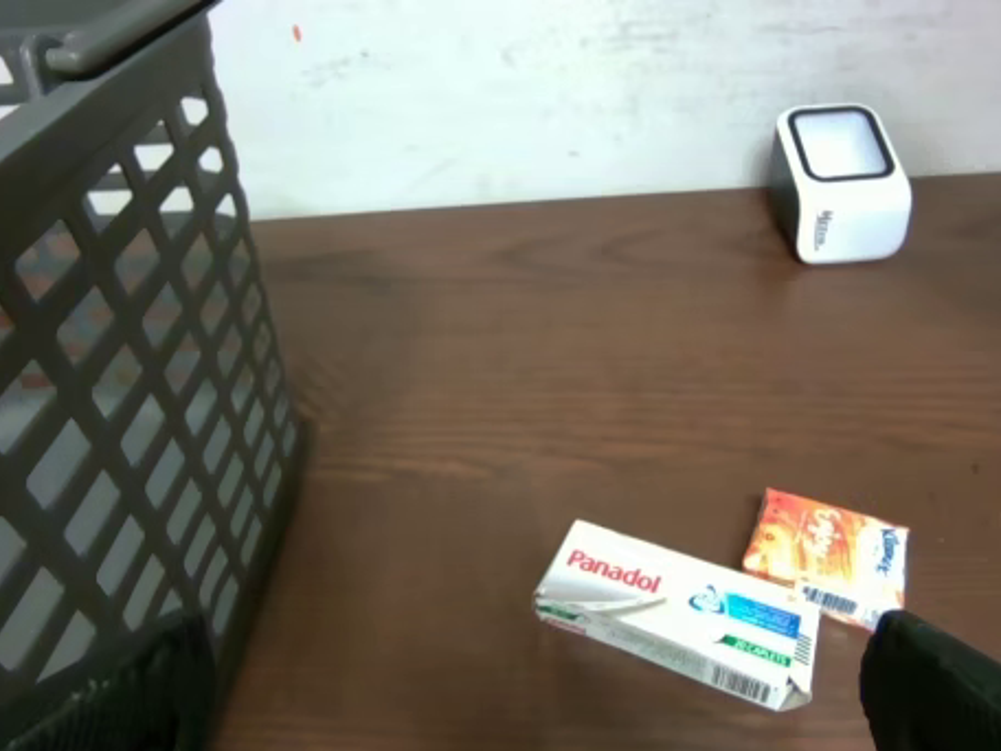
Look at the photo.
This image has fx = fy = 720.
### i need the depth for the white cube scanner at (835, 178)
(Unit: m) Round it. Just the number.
0.54

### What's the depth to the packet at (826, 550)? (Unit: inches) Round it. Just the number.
14

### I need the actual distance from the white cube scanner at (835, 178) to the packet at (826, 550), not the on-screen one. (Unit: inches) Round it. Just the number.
13

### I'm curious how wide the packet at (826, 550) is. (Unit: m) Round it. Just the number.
0.07

